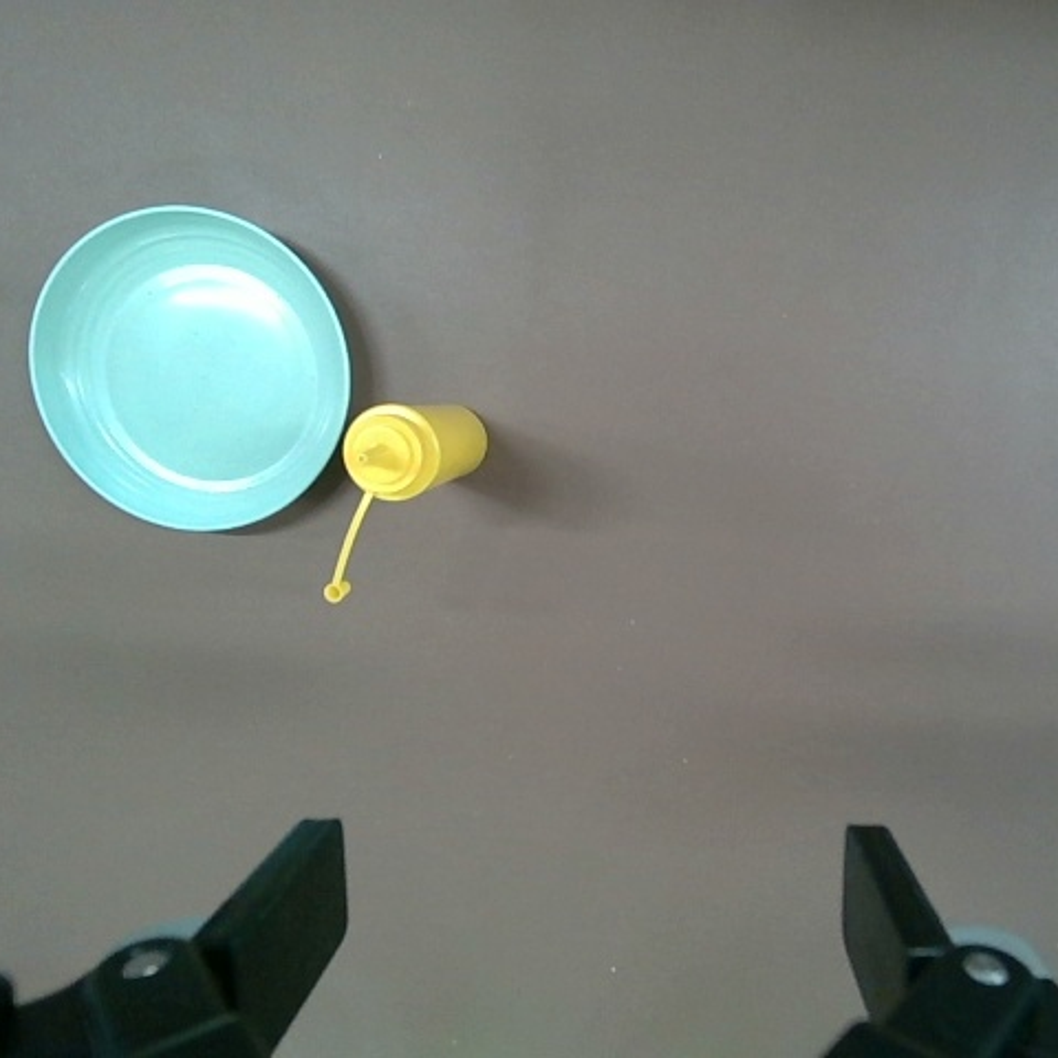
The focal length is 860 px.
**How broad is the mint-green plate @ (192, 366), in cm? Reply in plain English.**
The real width of the mint-green plate @ (192, 366) is roughly 20.0 cm.

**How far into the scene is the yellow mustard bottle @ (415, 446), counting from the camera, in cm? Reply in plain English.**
From where the picture was taken, the yellow mustard bottle @ (415, 446) is about 41.6 cm away.

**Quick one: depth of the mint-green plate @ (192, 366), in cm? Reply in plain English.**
The camera sees the mint-green plate @ (192, 366) at a depth of 54.3 cm.

